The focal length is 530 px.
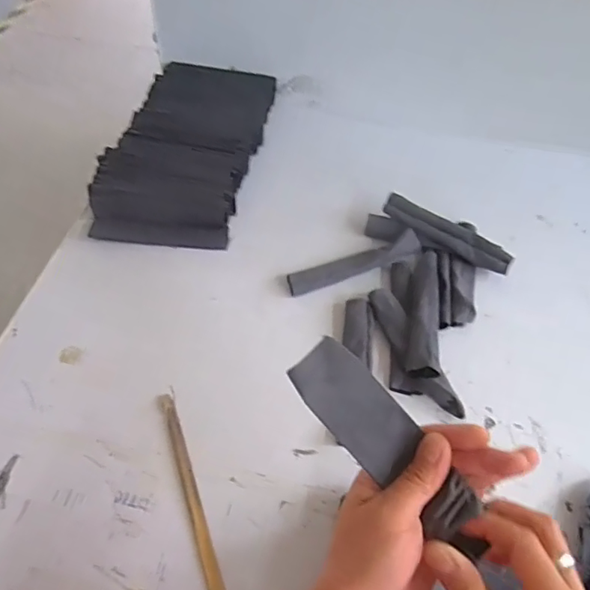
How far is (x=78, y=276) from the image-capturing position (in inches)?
27.28

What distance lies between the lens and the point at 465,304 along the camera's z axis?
67.1 centimetres

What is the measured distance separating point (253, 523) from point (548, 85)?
2.643 ft

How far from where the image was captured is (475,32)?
0.885 metres

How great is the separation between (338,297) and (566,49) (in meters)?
0.565

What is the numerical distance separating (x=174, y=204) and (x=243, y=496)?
407 millimetres

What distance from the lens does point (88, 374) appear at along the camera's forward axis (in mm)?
616

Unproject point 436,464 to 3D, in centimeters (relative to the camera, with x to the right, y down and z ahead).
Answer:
(8.6, 10.2, 32.2)

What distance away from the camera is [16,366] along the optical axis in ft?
2.012

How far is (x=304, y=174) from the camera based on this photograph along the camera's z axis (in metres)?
0.876

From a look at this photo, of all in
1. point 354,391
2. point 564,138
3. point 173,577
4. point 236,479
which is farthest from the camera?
point 564,138

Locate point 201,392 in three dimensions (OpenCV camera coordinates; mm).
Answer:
(-106, 111, 607)

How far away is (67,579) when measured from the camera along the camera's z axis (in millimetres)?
485

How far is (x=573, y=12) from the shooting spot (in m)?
0.831

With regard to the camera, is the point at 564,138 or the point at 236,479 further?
the point at 564,138

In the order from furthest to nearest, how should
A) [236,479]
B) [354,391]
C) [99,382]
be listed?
[99,382] → [236,479] → [354,391]

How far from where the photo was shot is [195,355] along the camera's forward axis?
0.644 m

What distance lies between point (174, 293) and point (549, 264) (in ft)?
1.713

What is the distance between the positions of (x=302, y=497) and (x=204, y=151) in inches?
19.46

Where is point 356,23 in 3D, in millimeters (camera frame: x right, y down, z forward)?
(103, -453, 891)

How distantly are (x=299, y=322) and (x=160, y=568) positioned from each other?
1.022ft

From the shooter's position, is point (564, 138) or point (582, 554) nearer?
point (582, 554)
